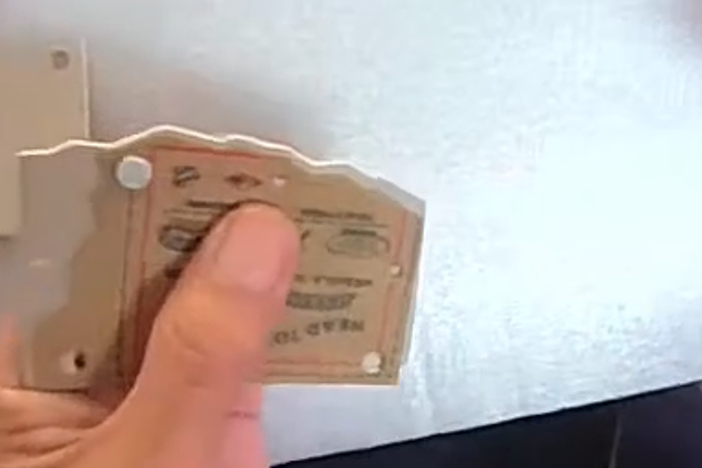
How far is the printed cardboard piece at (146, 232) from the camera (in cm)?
22.4
